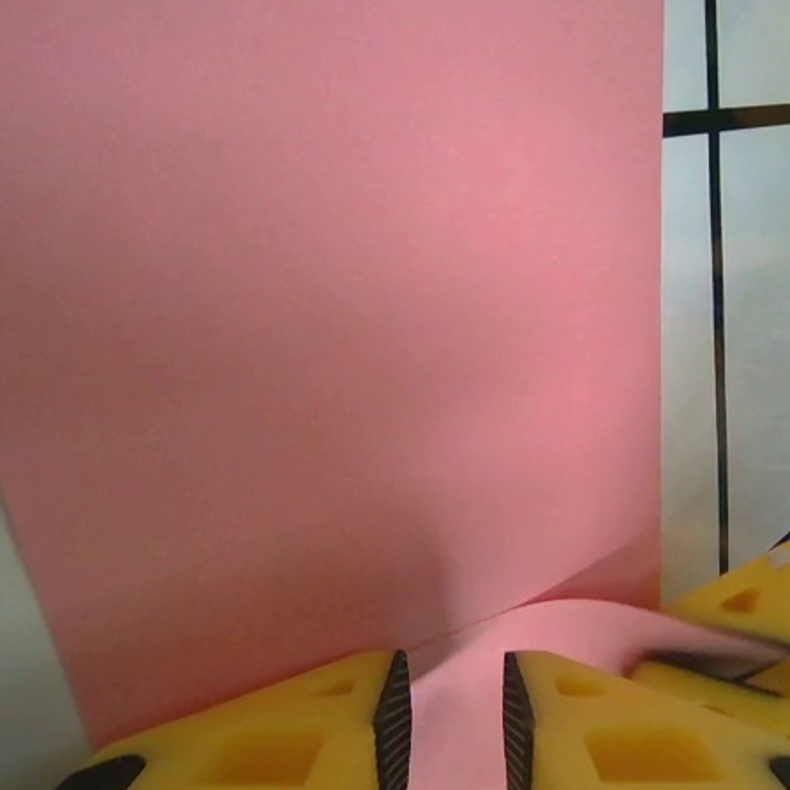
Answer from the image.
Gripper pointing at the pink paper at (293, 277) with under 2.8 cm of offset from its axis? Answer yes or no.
no

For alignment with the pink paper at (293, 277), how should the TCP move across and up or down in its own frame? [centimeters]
left 1.8 cm and up 5.3 cm

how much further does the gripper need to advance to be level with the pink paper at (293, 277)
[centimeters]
0.7 cm

